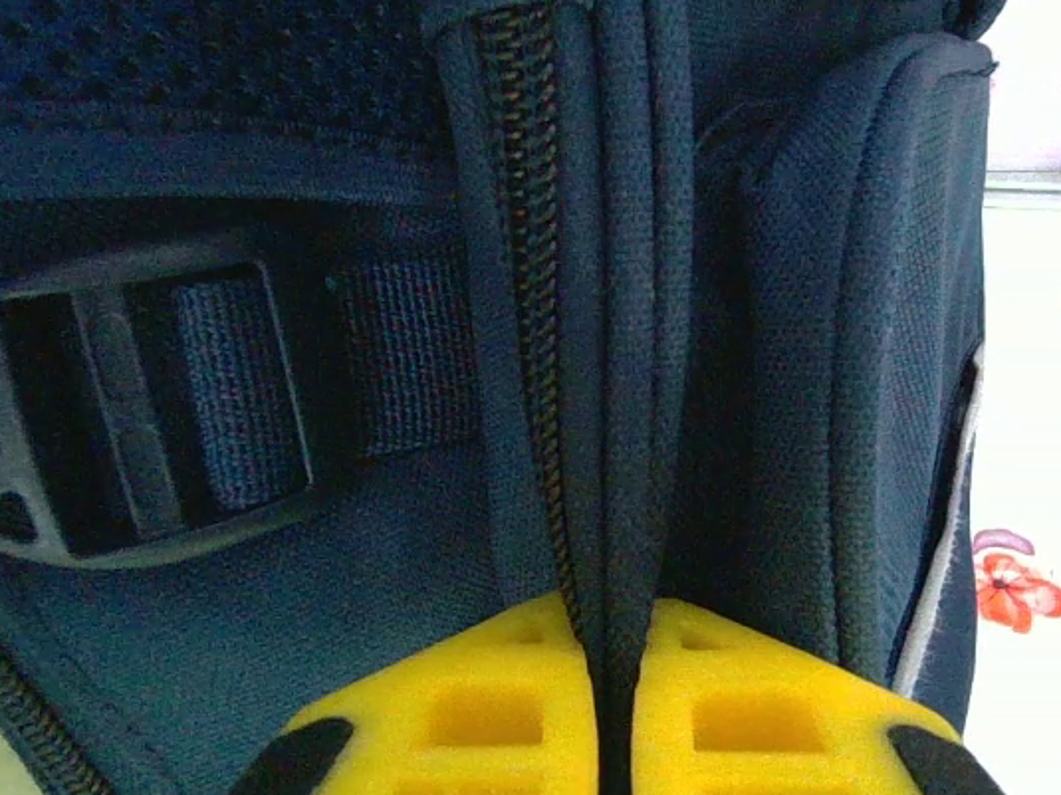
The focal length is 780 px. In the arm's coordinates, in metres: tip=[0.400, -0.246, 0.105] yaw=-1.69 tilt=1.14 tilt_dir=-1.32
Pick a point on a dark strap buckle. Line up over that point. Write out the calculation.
Dark strap buckle: at (131, 399)
Where the gripper would land: (615, 591)
Offset right in the image ≈ -0.032 m
Offset up in the image ≈ 0.027 m
Image right, in the arm's axes = (cos(yaw), sin(yaw)) = (cos(-1.69), sin(-1.69)) = (-0.119, -0.993)
Image up, in the arm's axes = (-sin(yaw), cos(yaw)) = (0.993, -0.119)
Move = offset right × image right + offset up × image up = -0.032 × (-0.119, -0.993) + 0.027 × (0.993, -0.119) = (0.031, 0.029) m
New position = tip + move = (0.400, -0.246) + (0.031, 0.029) = (0.431, -0.217) m
Length of the move = √(0.031² + 0.029²) = 0.042 m
Lined up before the move (within 0.02 m)? 0.042 ≥ 0.02, so no
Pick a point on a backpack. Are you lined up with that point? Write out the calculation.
Backpack: at (766, 270)
Where the gripper would land: (615, 591)
Offset right in the image ≈ 0.007 m
Offset up in the image ≈ 0.040 m
Image right, in the arm's axes = (cos(yaw), sin(yaw)) = (cos(-1.69), sin(-1.69)) = (-0.119, -0.993)
Image up, in the arm's axes = (-sin(yaw), cos(yaw)) = (0.993, -0.119)
Move = offset right × image right + offset up × image up = 0.007 × (-0.119, -0.993) + 0.040 × (0.993, -0.119) = (0.039, -0.012) m
New position = tip + move = (0.400, -0.246) + (0.039, -0.012) = (0.439, -0.258) m
Length of the move = √(0.039² + (-0.012)²) = 0.041 m
Lined up (within 0.02 m)? 0.041 ≥ 0.02, so no
